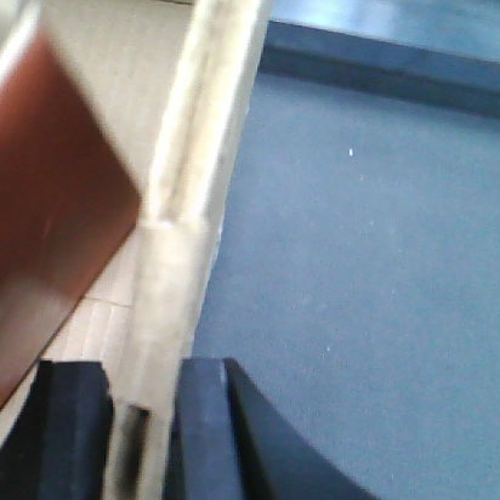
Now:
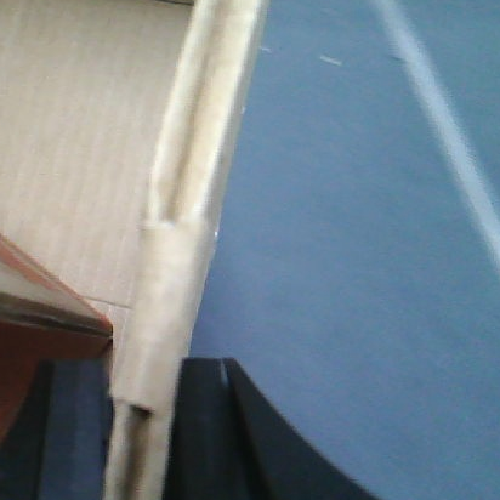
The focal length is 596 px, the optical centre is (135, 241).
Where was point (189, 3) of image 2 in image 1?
[191, 2]
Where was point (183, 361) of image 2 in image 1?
on the gripper
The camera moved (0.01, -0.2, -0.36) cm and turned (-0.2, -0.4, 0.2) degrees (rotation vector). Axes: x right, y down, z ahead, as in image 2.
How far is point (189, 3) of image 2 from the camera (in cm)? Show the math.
Same point in image 1: (191, 2)
Lens distortion: small
Without the rotation = (191, 2) rotated by (0.2, 0.4, -0.2) degrees = (194, -1)
Shift in x = 194 - 189 = 5 px, too small to triangulate
Depth ≈ 28.9 cm
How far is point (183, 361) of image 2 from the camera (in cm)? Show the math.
Same point in image 1: it moves with the camera, so can't triangulate
Depth ≈ 10.1 cm
